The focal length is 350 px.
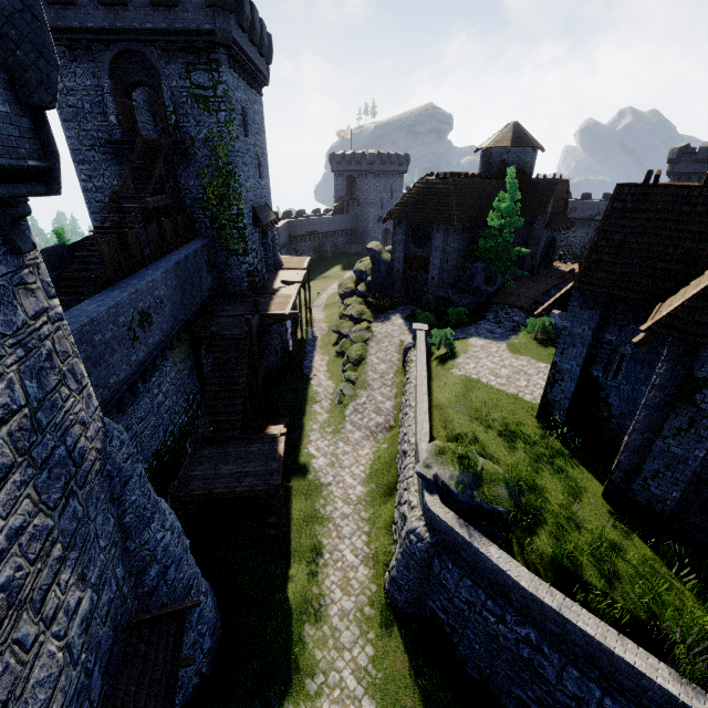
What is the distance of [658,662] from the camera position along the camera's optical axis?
7.70 m

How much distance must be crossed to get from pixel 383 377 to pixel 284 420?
7.50 m

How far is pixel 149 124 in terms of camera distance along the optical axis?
26.3 meters

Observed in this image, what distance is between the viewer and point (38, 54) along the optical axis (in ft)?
18.4

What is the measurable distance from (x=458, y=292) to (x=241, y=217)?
17.5m

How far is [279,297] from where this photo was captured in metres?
24.9

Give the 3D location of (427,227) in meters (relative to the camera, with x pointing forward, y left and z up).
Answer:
(29.48, -6.13, 10.55)

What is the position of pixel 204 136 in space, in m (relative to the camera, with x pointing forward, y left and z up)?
(20.78, 8.80, 12.76)

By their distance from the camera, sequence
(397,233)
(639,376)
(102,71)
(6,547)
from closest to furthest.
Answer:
(6,547) < (639,376) < (102,71) < (397,233)

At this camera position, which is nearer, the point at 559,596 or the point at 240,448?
the point at 559,596

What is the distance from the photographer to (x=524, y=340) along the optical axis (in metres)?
22.6

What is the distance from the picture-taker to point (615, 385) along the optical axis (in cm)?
1289

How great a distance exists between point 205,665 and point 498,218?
1218 inches

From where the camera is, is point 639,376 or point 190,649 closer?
point 190,649

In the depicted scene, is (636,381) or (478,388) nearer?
(636,381)

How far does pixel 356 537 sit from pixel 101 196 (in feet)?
81.4

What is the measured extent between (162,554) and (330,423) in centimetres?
1288

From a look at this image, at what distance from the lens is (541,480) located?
39.9 ft

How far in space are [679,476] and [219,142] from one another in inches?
1013

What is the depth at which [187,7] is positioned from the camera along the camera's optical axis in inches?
703

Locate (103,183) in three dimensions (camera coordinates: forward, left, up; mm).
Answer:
(21797, 15428, 10524)

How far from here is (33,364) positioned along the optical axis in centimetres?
595

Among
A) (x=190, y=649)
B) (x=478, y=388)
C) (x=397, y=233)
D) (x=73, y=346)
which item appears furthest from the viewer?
(x=397, y=233)
